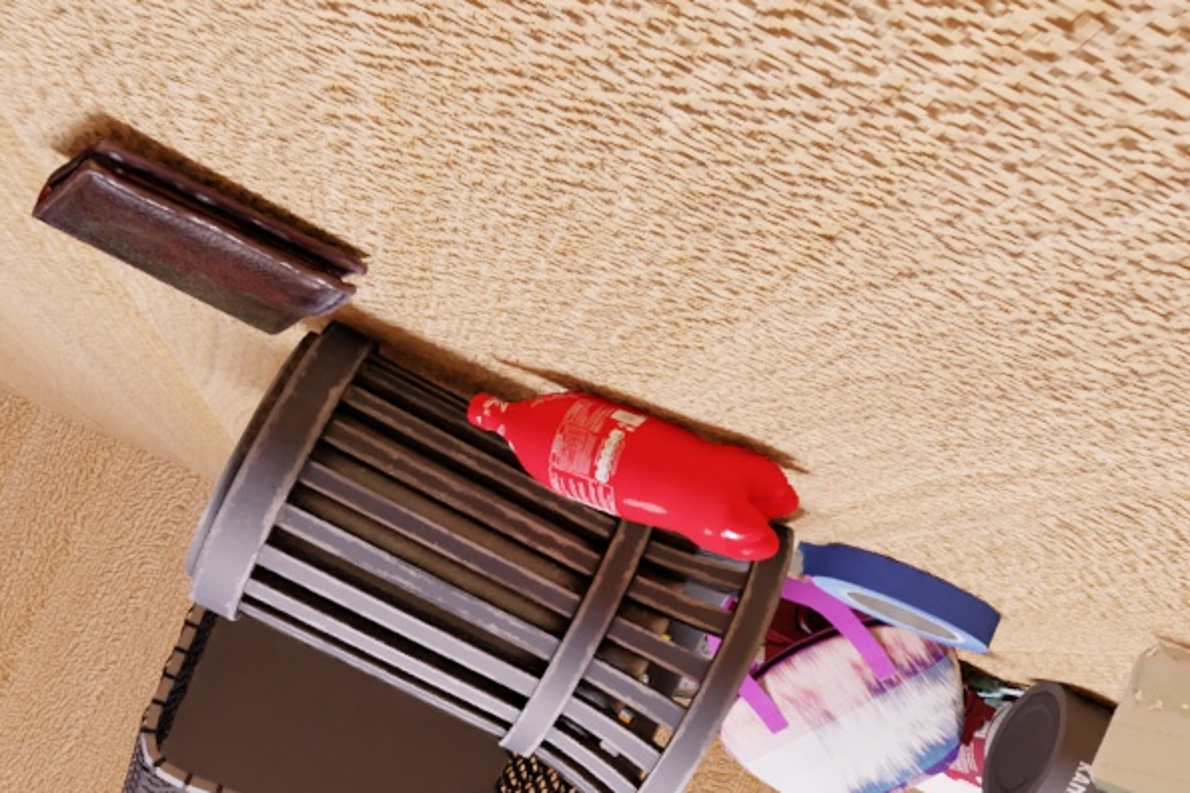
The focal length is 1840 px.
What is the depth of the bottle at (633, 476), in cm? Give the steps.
Edges: (470, 399), (790, 516)
Real span ≈ 13.3 cm
Span in pixels = √((790 − 470)² + (516 − 399)²) = 341 px
Distance from the camera = focal length × real span ÷ span in pixels = 1840 × 13.3 ÷ 341 = 71.8 cm
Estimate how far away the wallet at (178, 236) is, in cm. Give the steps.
Edges: (61, 166), (342, 306)
Real span ≈ 11.4 cm
Span in pixels = √((342 − 61)² + (306 − 166)²) = 314 px
Distance from the camera = focal length × real span ÷ span in pixels = 1840 × 11.4 ÷ 314 = 66.8 cm
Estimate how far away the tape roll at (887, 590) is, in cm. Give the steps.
Edges: (800, 558), (996, 630)
Real span ≈ 9.9 cm
Span in pixels = √((996 − 800)² + (630 − 558)²) = 209 px
Distance from the camera = focal length × real span ÷ span in pixels = 1840 × 9.9 ÷ 209 = 87.2 cm
